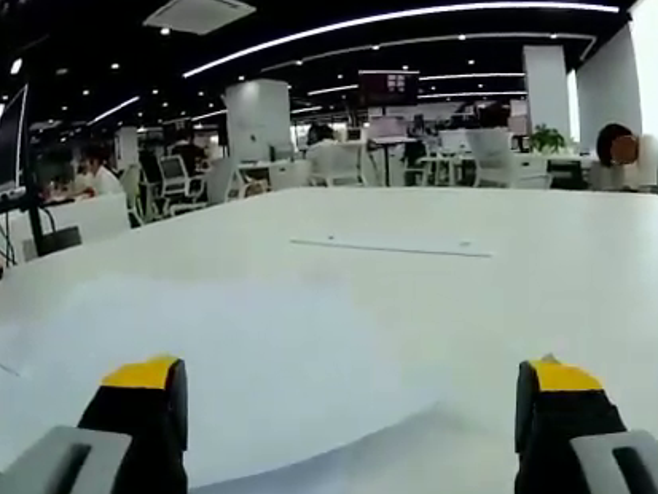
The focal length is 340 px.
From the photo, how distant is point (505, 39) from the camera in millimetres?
4061

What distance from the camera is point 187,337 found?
0.856 feet

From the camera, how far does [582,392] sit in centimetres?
6.6

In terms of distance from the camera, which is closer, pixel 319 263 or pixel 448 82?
pixel 319 263

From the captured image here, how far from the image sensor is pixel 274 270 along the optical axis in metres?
0.41

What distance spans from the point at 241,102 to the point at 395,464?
5.80 m

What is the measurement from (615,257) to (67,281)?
755 millimetres

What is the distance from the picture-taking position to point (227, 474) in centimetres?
13.1

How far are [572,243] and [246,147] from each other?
5.50 m

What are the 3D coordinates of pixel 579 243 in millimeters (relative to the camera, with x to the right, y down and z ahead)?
(348, 3, 376)

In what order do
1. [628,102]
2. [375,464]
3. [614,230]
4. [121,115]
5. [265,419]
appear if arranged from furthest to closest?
[121,115]
[628,102]
[614,230]
[265,419]
[375,464]

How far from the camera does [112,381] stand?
84 mm

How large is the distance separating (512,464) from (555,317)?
0.509 ft

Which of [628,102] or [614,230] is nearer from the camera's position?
[614,230]

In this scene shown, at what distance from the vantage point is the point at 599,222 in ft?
1.50

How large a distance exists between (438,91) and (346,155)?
2.67m

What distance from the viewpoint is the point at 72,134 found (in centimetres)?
491.9

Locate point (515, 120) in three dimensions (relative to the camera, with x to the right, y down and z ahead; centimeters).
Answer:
(304.6, -203.3, 459.7)

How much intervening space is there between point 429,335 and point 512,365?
7.0cm

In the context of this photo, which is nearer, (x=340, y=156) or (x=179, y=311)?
(x=179, y=311)

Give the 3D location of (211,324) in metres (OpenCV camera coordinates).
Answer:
(-0.106, 0.070, 0.283)

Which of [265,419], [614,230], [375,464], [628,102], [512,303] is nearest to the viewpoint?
[375,464]

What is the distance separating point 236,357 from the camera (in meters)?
0.23
